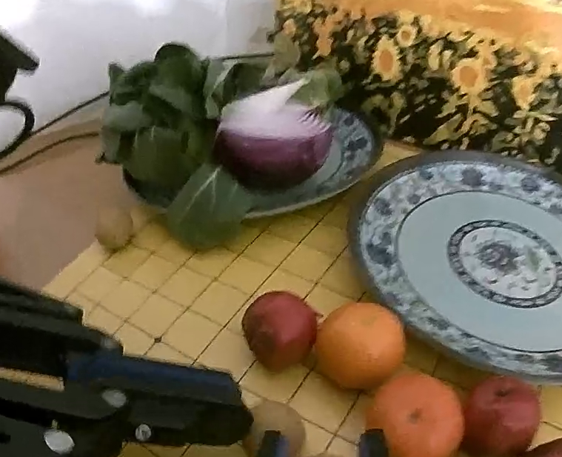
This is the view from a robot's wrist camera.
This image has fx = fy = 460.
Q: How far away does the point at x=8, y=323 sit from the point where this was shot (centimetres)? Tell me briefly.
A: It's about 13.0 cm away.
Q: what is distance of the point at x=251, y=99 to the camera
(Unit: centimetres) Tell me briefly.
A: The depth is 26.6 cm.
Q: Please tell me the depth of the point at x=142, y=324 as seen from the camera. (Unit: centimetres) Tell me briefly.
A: Estimated at 21.4 cm.
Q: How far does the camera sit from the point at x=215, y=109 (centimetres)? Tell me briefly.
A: The camera is 25.4 cm from the point at x=215, y=109.
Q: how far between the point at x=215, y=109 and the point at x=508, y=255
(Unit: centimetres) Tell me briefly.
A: 18.1 cm
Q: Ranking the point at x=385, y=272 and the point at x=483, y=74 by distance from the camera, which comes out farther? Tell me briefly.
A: the point at x=483, y=74
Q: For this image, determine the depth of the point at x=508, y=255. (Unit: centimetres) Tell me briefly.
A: 22.3 cm.
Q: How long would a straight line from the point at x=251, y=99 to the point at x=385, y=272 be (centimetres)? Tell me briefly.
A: Around 13.2 cm, point to point.
